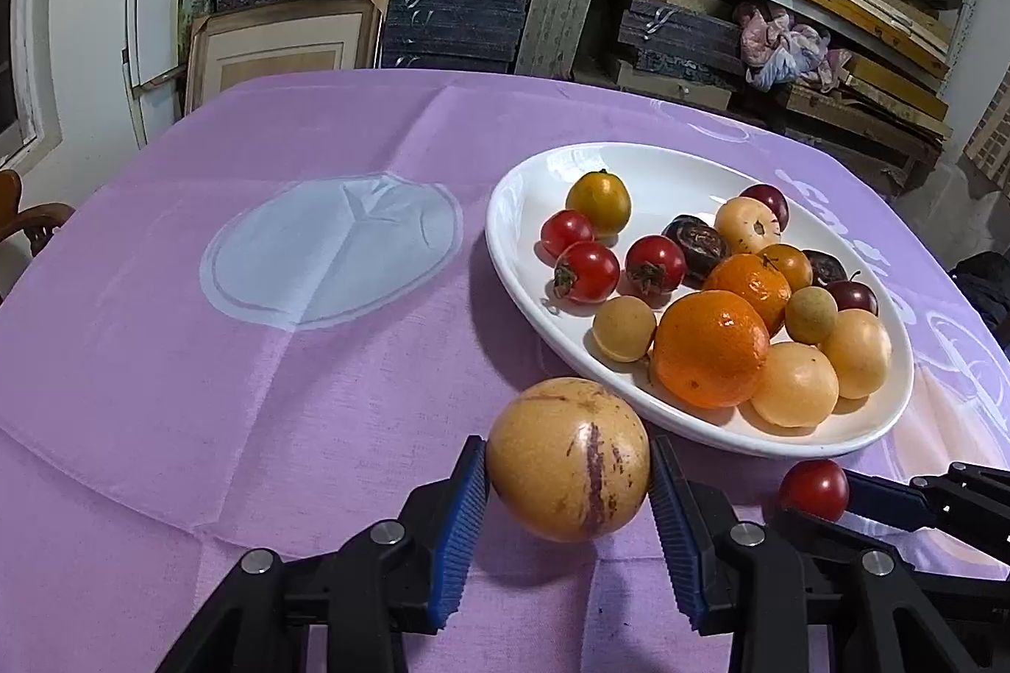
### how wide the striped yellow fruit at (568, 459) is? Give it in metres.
0.041

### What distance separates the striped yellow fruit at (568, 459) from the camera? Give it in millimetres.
103

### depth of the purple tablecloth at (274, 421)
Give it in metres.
0.153

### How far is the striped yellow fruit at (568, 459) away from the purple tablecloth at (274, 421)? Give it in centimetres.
12.9

